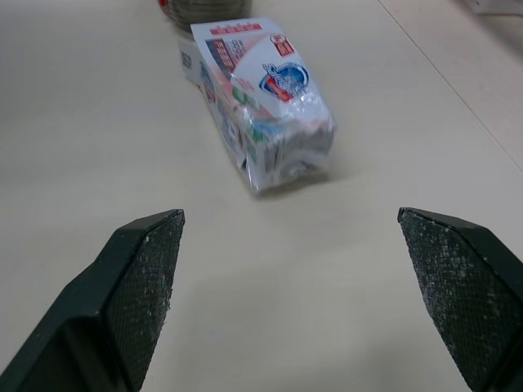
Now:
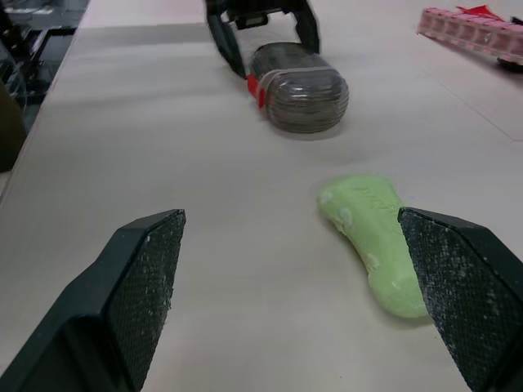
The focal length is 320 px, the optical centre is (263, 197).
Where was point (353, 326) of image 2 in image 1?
[205, 208]
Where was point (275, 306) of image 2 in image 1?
[136, 191]
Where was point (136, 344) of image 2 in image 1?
on the gripper
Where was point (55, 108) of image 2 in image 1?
out of view
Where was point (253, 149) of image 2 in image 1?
[148, 49]
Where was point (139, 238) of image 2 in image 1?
on the gripper
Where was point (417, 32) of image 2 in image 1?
out of view
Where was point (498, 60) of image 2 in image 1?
out of view
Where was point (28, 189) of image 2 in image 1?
out of view
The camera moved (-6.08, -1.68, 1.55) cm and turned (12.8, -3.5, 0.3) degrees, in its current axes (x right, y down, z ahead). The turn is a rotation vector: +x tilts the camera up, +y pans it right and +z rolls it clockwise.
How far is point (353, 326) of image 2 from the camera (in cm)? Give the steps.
In image 1: (205, 208)
Lens distortion: small
Without the rotation = (205, 208) rotated by (-12.8, 3.5, -0.3) degrees = (224, 281)
Disparity in x = 224 - 353 = -129 px
Pixels from centre = 224 - 263 = -39 px
Depth = (focal length * move right - pixels from centre * move ahead) / disparity = (320 * (-6.08) - (-39) * 1.55) / (-129) = (-1945.6 - (-60.45)) / (-129) = -1885.15 / (-129) = 14.6 cm
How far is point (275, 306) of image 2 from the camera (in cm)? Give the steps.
In image 1: (136, 191)
Lens distortion: small
Without the rotation = (136, 191) rotated by (-12.8, 3.5, -0.3) degrees = (156, 263)
Disparity in x = 156 - 275 = -119 px
Pixels from centre = 156 - 263 = -107 px
Depth = (focal length * move right - pixels from centre * move ahead) / disparity = (320 * (-6.08) - (-107) * 1.55) / (-119) = (-1945.6 - (-165.85)) / (-119) = -1779.75 / (-119) = 15.0 cm
